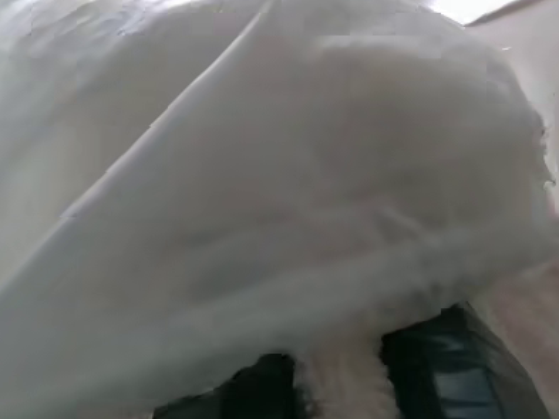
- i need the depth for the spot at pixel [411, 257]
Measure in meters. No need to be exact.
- 0.07 meters
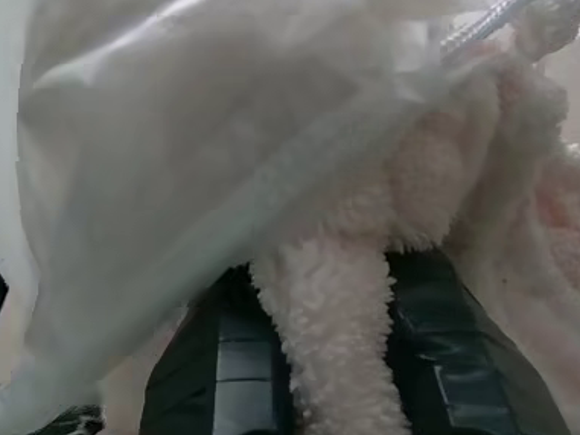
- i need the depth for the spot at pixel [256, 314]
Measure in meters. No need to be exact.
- 0.06 meters
